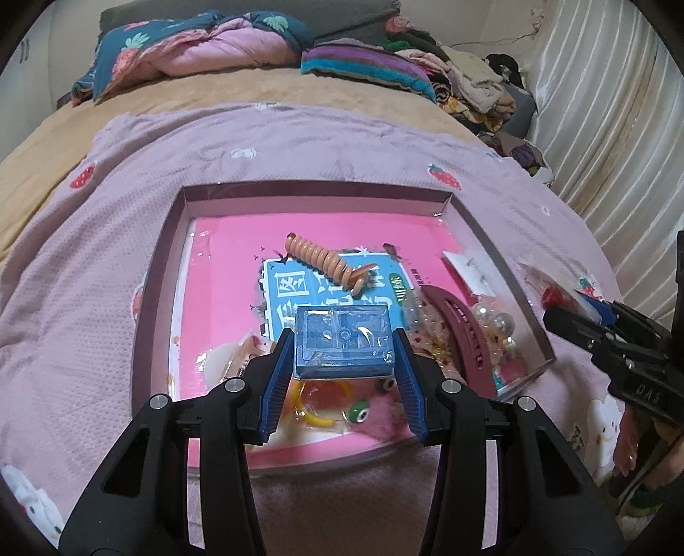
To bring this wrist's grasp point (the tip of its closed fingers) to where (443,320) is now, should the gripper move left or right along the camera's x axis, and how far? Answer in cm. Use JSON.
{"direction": "right", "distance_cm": 7.4}

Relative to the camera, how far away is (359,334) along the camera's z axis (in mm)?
107

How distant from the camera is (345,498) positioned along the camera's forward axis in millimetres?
115

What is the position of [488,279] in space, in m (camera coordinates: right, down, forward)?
(0.155, 0.006, 0.246)

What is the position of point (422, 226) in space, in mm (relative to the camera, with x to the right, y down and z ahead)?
(94, -55, 294)

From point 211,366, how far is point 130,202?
219mm

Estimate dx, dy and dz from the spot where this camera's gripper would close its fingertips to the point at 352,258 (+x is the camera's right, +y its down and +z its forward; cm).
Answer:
(1.0, -4.8, 10.4)

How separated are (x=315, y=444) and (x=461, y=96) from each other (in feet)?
6.005

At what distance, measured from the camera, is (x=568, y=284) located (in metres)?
0.298

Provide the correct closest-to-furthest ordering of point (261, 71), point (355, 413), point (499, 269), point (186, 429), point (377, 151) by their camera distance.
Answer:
point (186, 429) → point (355, 413) → point (499, 269) → point (377, 151) → point (261, 71)

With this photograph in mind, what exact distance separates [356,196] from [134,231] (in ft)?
0.756

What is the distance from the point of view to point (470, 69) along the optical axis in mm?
1189

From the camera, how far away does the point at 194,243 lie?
0.694 feet

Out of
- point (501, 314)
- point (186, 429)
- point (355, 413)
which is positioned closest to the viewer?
point (186, 429)

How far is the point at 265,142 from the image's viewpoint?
33.8cm

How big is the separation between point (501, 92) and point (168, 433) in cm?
207.0

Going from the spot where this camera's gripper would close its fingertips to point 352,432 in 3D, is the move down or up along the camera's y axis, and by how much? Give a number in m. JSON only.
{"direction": "down", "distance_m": 0.063}

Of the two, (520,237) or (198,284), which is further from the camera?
(520,237)

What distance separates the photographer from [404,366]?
0.091 metres

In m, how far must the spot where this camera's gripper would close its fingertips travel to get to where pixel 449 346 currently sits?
0.087

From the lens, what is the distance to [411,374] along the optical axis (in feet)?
0.282

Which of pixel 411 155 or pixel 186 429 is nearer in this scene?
pixel 186 429

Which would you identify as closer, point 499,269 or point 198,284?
point 198,284

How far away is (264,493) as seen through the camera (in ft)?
0.355

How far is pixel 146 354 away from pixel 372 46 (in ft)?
4.265

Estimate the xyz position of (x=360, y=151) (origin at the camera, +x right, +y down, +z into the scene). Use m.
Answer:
(0.029, -0.188, 0.378)

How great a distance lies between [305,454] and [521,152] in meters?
1.727
